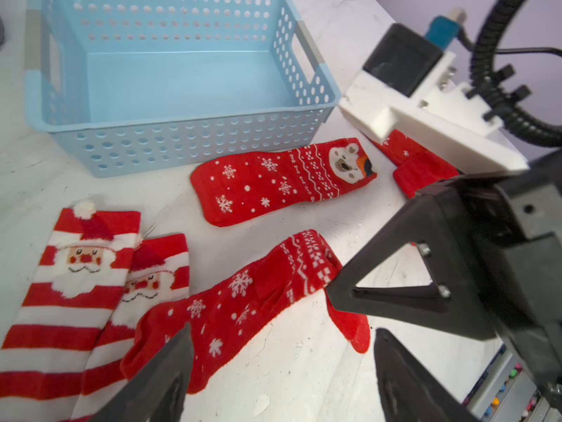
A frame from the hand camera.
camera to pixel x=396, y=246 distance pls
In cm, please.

12.2 centimeters.

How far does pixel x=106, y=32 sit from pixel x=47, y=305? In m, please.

0.303 meters.

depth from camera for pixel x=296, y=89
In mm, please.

359 millimeters.

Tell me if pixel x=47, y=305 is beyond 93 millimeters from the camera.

Yes.

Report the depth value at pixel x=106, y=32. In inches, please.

11.9 inches.

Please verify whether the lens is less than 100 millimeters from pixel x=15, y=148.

No.

